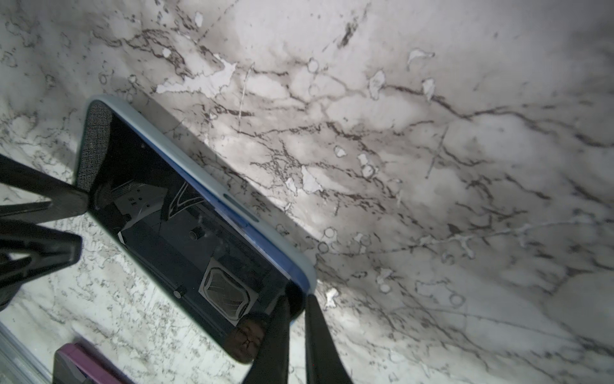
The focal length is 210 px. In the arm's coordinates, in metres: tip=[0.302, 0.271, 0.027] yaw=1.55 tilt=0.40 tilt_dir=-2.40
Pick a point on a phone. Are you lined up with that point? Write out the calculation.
Phone: at (212, 253)
Going straight down, the gripper lands at: (305, 282)
Gap right in the picture ~ -0.053 m
Gap up in the picture ~ 0.009 m
Picture right, in the arm's axes = (cos(yaw), sin(yaw)) = (cos(1.55), sin(1.55)) = (0.021, 1.000)
Picture up, in the arm's axes = (-sin(yaw), cos(yaw)) = (-1.000, 0.021)
Move = gap right * picture right + gap up * picture up = -0.053 * (0.021, 1.000) + 0.009 * (-1.000, 0.021) = (-0.010, -0.053) m
Target = tip + move = (0.302, 0.271) + (-0.010, -0.053) = (0.292, 0.218) m
Length of the move = sqrt((-0.010)**2 + (-0.053)**2) = 0.054 m
Lined up (within 0.02 m)? 0.054 >= 0.02, so no
